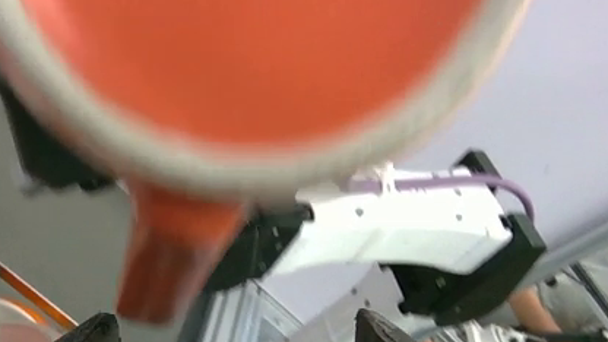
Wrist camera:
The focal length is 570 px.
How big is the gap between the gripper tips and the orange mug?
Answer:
~100 mm.
